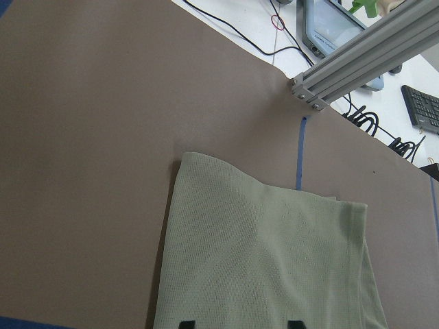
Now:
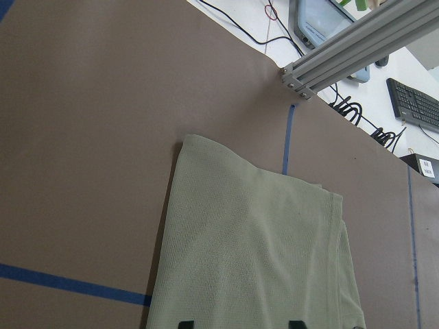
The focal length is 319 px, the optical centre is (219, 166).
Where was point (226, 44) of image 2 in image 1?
[230, 55]
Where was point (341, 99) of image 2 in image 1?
[355, 109]
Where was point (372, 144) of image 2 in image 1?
[391, 155]
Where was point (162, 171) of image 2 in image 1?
[161, 192]
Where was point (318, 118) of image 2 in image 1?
[331, 130]
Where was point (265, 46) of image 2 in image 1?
[273, 57]
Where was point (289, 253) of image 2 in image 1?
[304, 278]
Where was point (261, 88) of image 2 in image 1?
[268, 100]
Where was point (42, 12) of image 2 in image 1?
[31, 28]
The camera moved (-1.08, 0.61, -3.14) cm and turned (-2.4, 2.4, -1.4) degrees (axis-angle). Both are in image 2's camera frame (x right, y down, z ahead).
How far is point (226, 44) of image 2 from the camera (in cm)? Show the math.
In image 1: (230, 55)
Lens distortion: small
Corrected for the turn = (230, 55) rotated by (2.4, -2.4, 1.4) degrees = (220, 40)
Parallax in x = 220 - 226 = -6 px, too small to triangulate
Estimated depth ≈ 48.8 cm
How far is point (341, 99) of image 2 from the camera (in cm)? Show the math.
In image 1: (355, 109)
Lens distortion: small
Corrected for the turn = (355, 109) rotated by (2.4, -2.4, 1.4) degrees = (342, 99)
Parallax in x = 342 - 341 = 1 px, too small to triangulate
Estimated depth ≈ 84.5 cm
